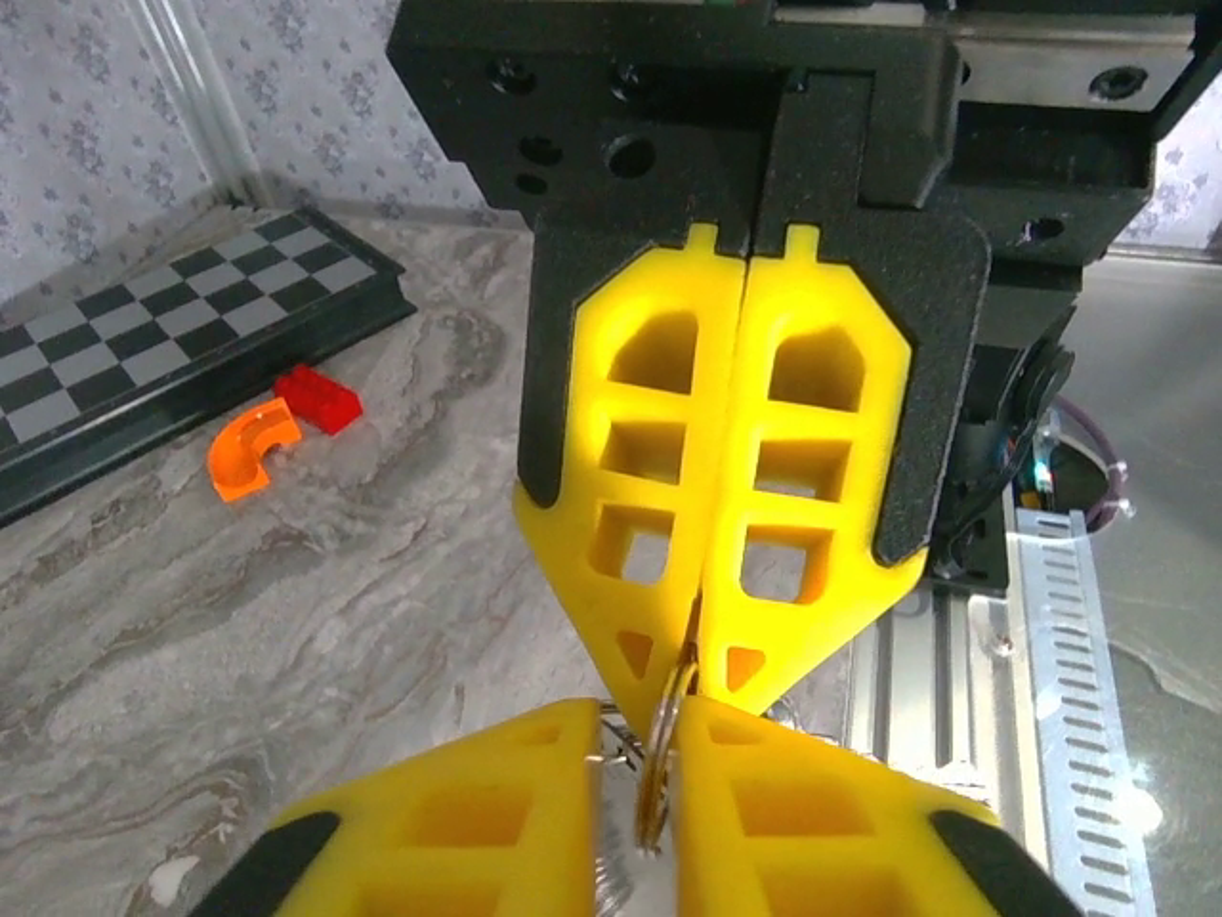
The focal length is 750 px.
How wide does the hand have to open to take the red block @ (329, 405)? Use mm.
35 mm.
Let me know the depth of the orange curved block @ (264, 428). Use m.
0.531 m.
